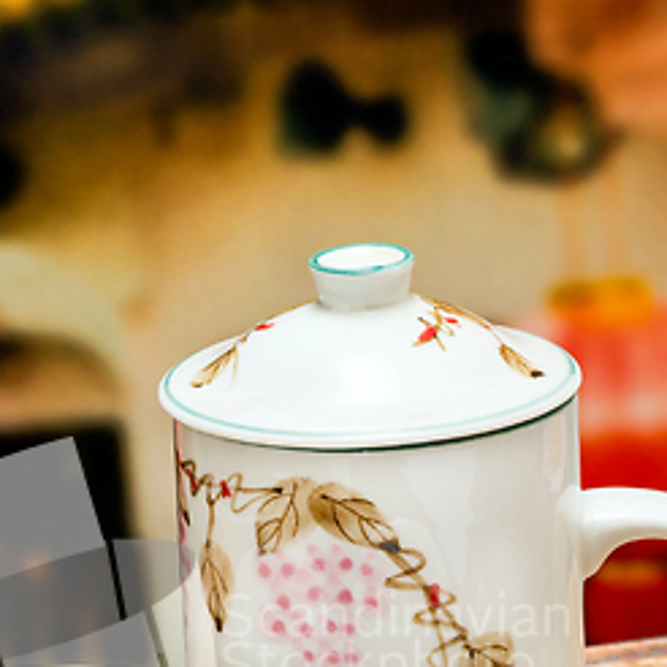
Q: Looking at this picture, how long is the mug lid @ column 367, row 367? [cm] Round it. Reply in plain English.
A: Probably 8 centimetres.
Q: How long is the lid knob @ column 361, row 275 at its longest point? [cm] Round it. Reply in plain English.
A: It's 2 centimetres long.
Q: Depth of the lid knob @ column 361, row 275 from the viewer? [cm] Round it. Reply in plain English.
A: Approximately 54 centimetres.
